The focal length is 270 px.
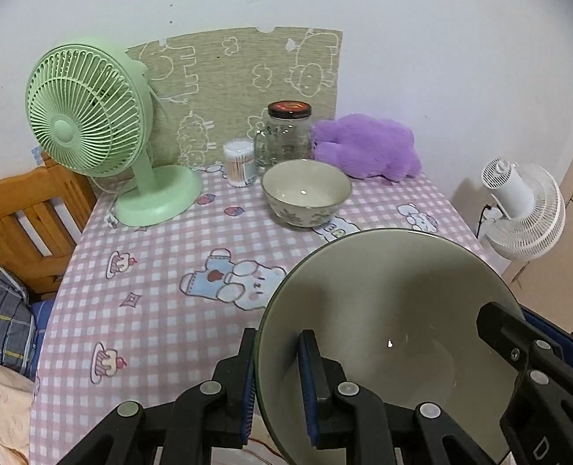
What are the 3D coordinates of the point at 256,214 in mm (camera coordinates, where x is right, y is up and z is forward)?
(-47, 28, 425)

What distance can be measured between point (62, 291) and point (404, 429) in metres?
0.452

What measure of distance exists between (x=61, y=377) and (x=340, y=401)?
0.349 m

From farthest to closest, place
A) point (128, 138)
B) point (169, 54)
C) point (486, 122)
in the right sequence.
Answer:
point (486, 122), point (169, 54), point (128, 138)

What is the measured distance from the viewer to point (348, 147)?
48.4 centimetres

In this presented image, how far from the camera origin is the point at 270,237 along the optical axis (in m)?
0.389

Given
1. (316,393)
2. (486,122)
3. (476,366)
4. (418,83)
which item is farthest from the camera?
(486,122)

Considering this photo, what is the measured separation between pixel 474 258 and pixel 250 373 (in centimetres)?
11.8

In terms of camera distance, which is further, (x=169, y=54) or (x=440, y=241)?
(x=169, y=54)

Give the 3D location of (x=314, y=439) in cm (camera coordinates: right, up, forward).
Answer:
(0.9, -5.9, 6.1)

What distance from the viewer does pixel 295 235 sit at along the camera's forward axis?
0.393 meters

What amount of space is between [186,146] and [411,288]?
1.673 ft

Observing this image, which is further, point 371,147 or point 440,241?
point 371,147

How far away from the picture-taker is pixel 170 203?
421mm

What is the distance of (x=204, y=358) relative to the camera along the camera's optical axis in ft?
0.837

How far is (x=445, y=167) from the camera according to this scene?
646 mm

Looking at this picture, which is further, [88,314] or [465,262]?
[88,314]

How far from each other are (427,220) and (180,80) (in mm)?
508

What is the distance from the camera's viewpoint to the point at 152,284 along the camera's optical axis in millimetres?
322

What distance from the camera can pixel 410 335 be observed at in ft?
0.446

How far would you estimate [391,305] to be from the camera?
0.446 ft

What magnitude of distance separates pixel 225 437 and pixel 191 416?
11 mm

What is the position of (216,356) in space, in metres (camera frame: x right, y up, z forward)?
(-0.073, -0.130, 0.258)
